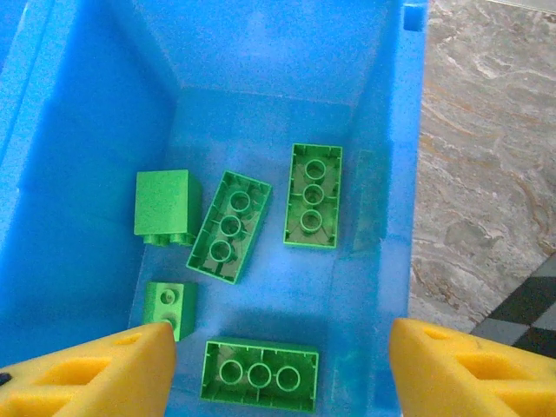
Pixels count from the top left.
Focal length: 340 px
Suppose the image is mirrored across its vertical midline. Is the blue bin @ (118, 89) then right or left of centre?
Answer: right
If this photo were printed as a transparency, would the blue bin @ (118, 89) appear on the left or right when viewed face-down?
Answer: right
